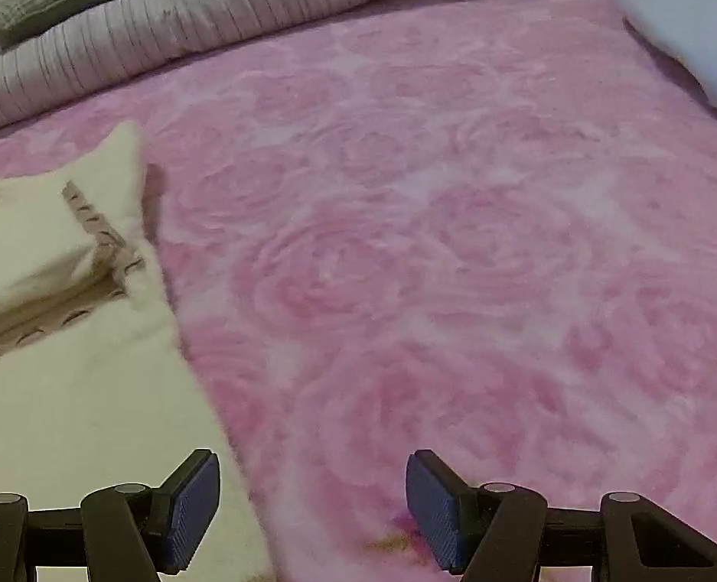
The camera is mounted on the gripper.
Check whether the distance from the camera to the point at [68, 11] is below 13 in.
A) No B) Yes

A

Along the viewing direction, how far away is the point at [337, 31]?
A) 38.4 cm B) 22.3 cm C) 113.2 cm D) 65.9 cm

D

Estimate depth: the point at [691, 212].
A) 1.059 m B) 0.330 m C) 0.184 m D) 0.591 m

B

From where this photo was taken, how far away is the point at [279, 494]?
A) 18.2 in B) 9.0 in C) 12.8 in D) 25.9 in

B

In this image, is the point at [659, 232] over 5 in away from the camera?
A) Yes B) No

A

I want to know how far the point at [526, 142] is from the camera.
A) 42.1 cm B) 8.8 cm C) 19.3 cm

A

